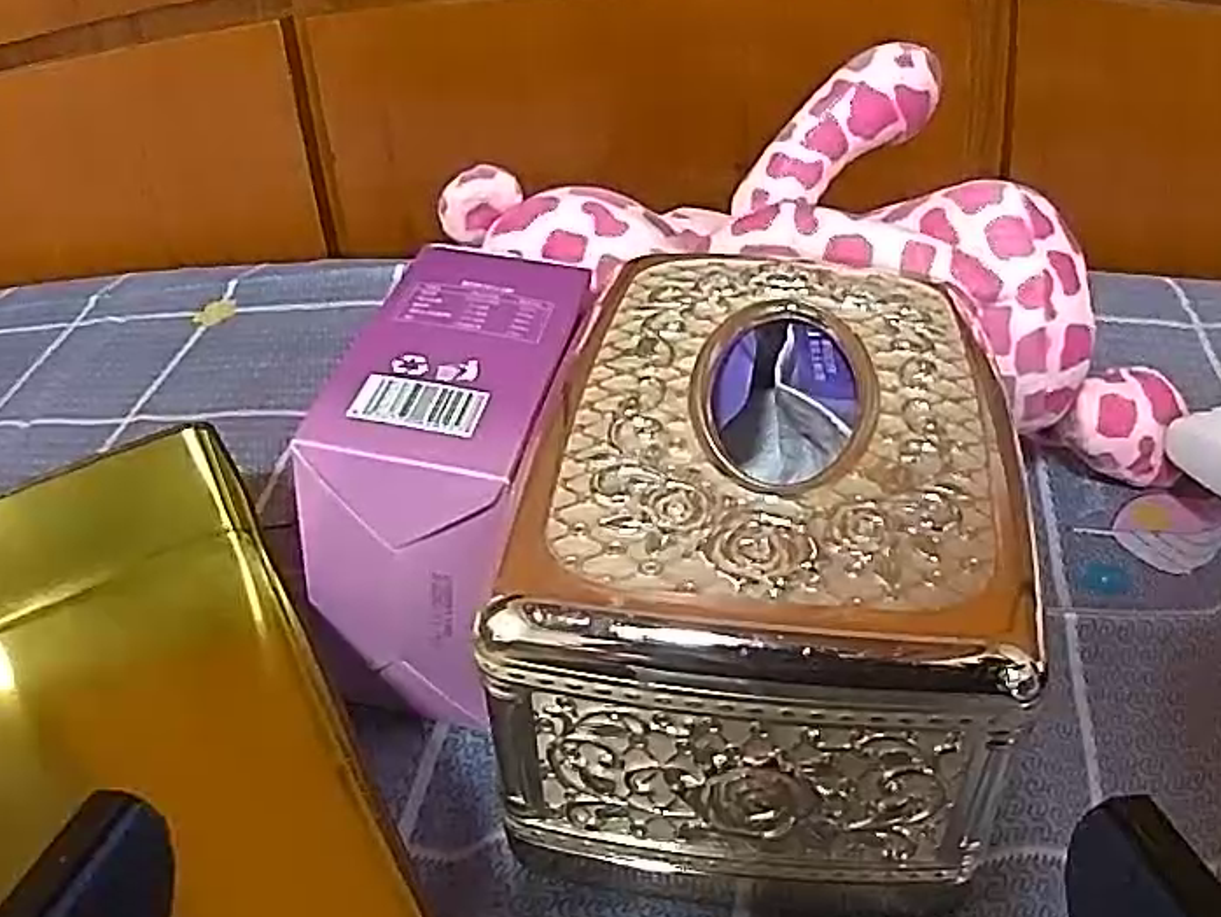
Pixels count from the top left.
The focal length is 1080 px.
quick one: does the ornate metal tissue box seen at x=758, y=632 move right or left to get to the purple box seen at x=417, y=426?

left

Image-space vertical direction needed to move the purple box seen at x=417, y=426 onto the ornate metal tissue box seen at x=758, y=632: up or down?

down

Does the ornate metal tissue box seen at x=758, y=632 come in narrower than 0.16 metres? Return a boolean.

True

